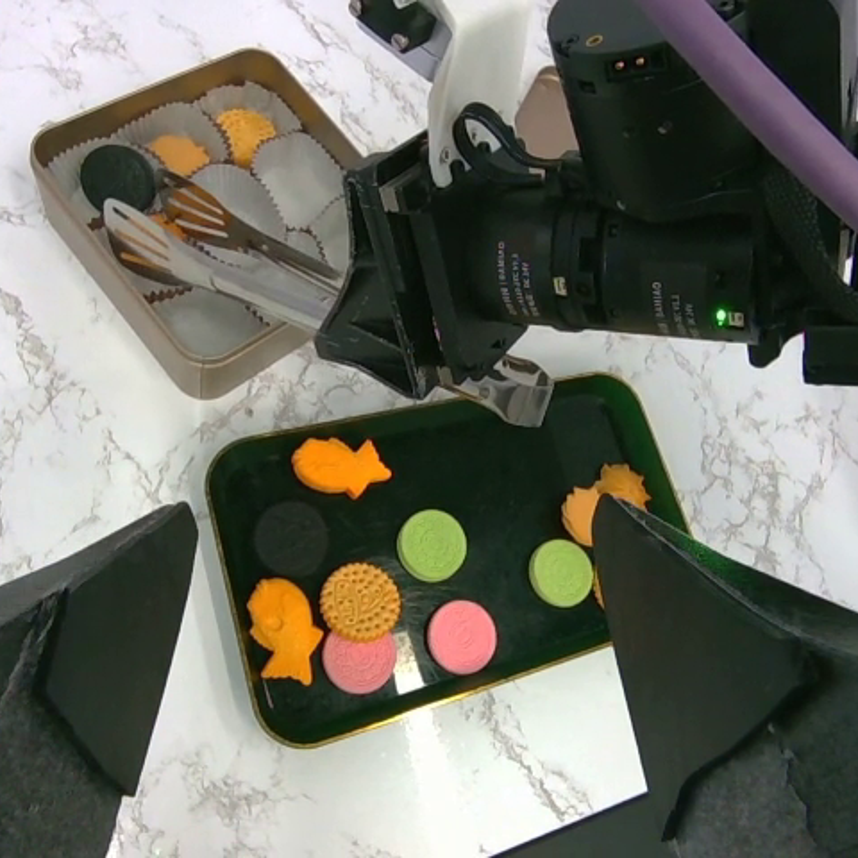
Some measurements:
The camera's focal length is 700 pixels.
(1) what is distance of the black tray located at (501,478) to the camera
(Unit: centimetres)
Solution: I'd say 48.4 centimetres.
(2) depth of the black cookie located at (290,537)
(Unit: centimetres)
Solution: 42.1 centimetres or so.
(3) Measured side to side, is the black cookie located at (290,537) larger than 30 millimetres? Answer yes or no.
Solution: yes
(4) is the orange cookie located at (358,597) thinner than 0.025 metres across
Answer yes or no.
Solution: no
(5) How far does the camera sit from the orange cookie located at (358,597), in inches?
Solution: Maybe 16.4 inches.
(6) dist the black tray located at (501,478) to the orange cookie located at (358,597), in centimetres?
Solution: About 13.4 centimetres apart.
